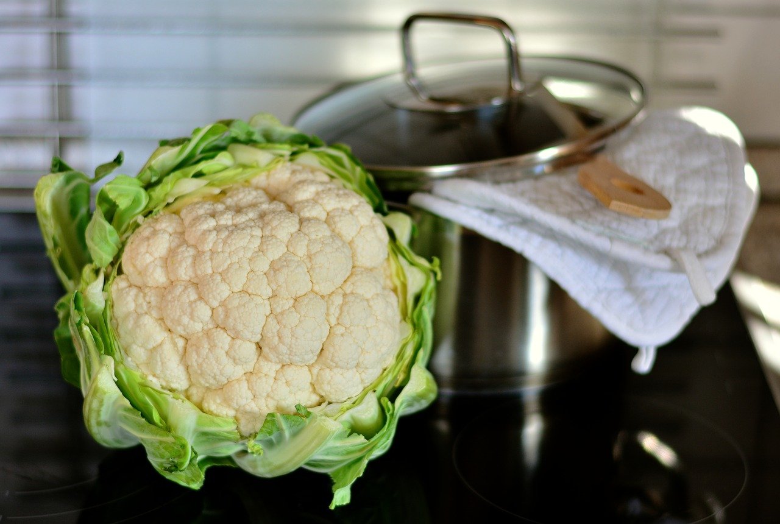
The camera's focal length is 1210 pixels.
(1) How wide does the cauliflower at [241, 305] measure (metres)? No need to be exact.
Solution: Roughly 0.20 metres.
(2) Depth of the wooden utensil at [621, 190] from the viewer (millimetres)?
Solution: The wooden utensil at [621, 190] sits about 718 millimetres away.
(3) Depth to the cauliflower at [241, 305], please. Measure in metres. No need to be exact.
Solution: Roughly 0.66 metres.
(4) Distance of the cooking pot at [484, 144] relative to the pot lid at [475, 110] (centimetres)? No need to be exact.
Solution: About 4 centimetres.
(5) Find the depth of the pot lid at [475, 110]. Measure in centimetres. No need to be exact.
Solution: It's 78 centimetres away.
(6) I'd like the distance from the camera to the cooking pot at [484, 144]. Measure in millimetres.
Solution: It's about 748 millimetres away.
